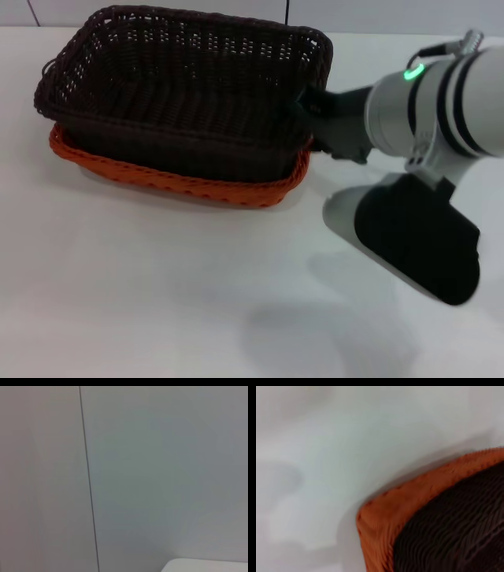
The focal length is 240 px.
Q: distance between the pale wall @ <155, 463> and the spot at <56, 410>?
About 23.4 cm, straight-line.
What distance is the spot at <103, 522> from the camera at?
Approximately 54.0 cm.
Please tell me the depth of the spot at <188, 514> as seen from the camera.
48.1 cm.
